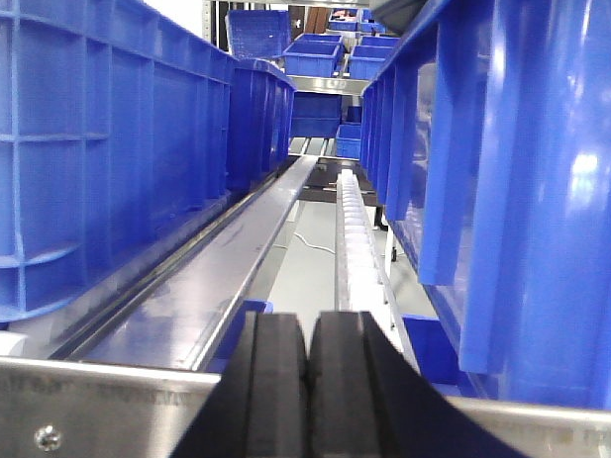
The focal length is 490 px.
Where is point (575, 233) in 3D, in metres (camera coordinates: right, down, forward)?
(0.090, 0.002, 0.164)

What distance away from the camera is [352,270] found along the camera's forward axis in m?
0.396

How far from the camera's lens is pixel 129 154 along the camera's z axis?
30.8 cm

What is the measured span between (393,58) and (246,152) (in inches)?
11.41

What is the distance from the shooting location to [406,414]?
74 millimetres

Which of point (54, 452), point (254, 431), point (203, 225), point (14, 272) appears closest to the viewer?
point (254, 431)

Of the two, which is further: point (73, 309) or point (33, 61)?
point (73, 309)

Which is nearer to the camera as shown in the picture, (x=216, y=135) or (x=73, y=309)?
(x=73, y=309)

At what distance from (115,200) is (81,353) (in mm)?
94

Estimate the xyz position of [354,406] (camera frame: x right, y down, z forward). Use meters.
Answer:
(0.008, 0.028, 0.080)

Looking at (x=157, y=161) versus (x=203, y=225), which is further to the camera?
(x=203, y=225)

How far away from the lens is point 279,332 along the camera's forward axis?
10.0 centimetres

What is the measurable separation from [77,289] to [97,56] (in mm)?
124

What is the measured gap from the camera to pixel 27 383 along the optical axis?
0.589 ft

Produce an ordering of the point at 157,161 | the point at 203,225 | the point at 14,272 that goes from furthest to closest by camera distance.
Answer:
the point at 203,225, the point at 157,161, the point at 14,272

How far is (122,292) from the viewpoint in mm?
315

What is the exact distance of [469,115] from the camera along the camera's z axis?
0.752 ft

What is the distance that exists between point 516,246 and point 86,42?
222 mm

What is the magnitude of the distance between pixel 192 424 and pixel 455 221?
0.213 m

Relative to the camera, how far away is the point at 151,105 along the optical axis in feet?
1.088

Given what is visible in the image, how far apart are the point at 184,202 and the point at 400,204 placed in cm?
19.6

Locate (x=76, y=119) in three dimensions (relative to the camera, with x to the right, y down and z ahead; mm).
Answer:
(-114, -55, 243)

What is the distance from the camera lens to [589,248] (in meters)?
0.164
